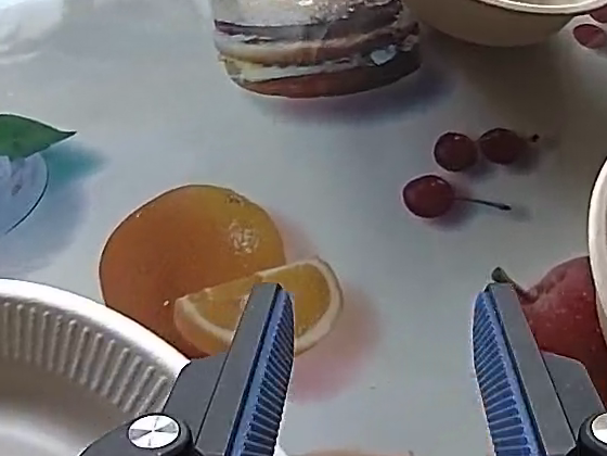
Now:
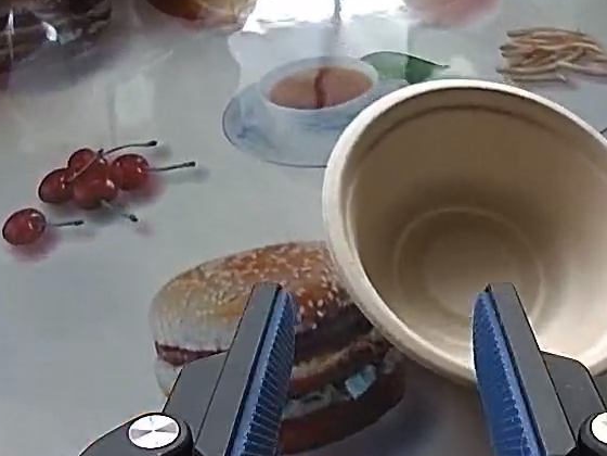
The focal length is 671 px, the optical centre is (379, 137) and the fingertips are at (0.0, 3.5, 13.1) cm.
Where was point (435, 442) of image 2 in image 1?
[449, 96]
